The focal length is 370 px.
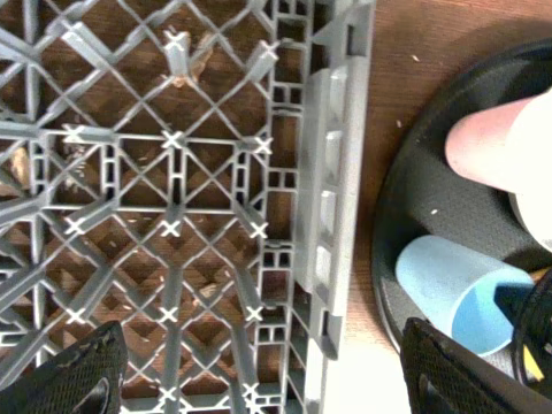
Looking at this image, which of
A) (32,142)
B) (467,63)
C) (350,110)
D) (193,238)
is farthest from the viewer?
(467,63)

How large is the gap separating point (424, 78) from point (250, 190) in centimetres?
18.5

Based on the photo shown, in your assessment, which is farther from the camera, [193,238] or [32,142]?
[193,238]

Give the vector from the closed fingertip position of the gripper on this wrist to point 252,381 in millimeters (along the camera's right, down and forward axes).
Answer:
(-12, 81, 150)

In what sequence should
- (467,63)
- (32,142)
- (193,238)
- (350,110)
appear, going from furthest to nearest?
(467,63) > (193,238) > (32,142) > (350,110)

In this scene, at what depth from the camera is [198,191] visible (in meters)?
0.289

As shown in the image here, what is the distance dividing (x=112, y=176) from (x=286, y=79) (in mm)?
157

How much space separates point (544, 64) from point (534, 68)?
0.011 metres

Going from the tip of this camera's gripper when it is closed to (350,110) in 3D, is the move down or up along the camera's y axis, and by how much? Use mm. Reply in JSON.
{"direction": "up", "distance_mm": 91}

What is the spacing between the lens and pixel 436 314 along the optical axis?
28.0 cm

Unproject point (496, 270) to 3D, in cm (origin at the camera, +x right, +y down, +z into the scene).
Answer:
(15.7, 4.5, 26.8)

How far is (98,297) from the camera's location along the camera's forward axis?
24.3 cm

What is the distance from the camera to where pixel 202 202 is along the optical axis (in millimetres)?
302

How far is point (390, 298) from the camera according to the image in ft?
1.162

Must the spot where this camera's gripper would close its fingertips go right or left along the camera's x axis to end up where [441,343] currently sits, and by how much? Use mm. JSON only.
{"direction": "right", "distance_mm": 37}

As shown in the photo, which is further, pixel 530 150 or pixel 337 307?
pixel 530 150

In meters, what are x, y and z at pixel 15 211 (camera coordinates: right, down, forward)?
(-0.180, 0.003, 0.252)

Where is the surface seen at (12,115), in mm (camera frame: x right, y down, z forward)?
(-184, -64, 253)

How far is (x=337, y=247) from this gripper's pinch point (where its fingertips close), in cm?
14.5

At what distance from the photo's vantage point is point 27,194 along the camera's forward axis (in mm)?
268

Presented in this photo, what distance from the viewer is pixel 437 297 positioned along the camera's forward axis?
0.280 metres

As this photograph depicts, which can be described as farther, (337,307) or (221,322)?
(221,322)

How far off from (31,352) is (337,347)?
8.61 inches

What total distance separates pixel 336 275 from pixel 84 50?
0.206m

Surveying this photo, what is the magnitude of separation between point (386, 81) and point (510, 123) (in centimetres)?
10.6

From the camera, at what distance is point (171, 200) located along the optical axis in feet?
0.956

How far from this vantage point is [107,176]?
27.9 cm
